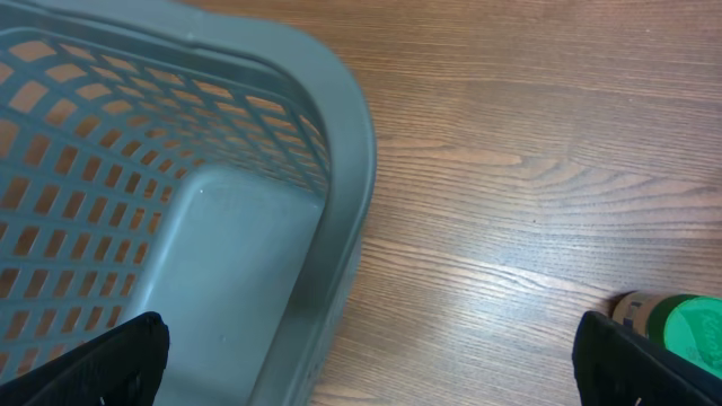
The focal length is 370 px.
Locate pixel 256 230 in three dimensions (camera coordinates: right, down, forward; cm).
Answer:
(-12.3, 3.1, 42.7)

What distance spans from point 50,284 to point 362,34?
43.0 cm

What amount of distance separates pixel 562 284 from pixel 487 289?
7.4 cm

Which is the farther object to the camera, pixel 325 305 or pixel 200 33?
pixel 200 33

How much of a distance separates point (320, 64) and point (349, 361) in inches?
13.19

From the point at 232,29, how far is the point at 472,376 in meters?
0.370

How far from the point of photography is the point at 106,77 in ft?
0.881

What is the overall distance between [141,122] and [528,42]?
1.403 ft

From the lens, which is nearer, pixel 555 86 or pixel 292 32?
pixel 292 32

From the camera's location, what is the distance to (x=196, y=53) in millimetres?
178

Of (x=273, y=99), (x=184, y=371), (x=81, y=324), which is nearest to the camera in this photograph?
(x=273, y=99)

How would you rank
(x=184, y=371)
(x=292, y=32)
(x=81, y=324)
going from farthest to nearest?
(x=184, y=371) → (x=81, y=324) → (x=292, y=32)

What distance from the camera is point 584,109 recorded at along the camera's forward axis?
0.404 m

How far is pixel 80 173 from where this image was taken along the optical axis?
317mm

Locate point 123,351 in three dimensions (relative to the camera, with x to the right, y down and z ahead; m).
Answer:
(-0.053, 0.032, 0.080)

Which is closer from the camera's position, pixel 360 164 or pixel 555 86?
pixel 360 164

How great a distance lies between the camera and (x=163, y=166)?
0.399 m

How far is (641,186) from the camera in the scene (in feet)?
1.244

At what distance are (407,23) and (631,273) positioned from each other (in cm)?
38.1

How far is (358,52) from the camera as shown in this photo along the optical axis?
18.42 inches

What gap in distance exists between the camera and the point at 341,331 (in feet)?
1.326

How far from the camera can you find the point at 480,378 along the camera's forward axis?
371mm

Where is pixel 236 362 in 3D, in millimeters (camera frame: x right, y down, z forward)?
(-140, 175, 404)
